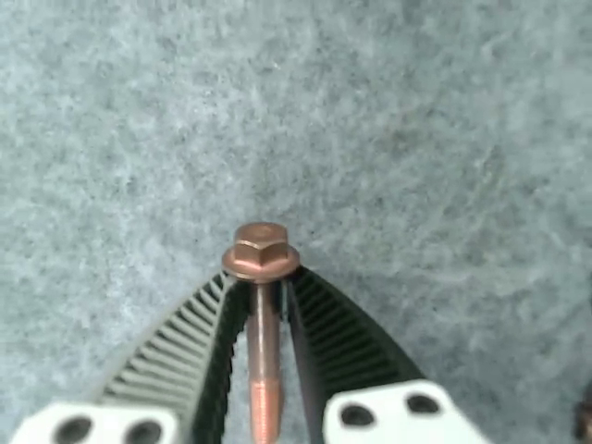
<question>Could you tell me how far apart the point at column 350, row 294 and the copper bolt @ column 261, row 252 really are in centimeters?</question>
<answer>Roughly 5.0cm in a straight line.</answer>
<question>From where the camera sits, does the copper bolt @ column 261, row 252 lie nearer than the point at column 201, row 18? True or false?</question>
<answer>True.</answer>
<question>What is the true 3D distance from the point at column 484, row 370 to the point at column 201, row 18 in centimeters?</question>
<answer>Close to 15.8cm.</answer>
<question>Quick one: depth of the point at column 467, row 301 in centimeters?</question>
<answer>Approximately 14.4cm.</answer>
<question>How far from the camera would you say the point at column 151, row 359 is in centimeters?</question>
<answer>The depth is 8.9cm.</answer>
